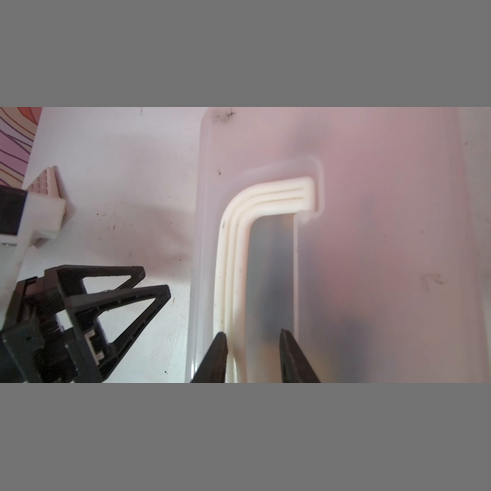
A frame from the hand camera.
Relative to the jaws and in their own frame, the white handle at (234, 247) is one centimetre left, three centimetres up and three centimetres forward.
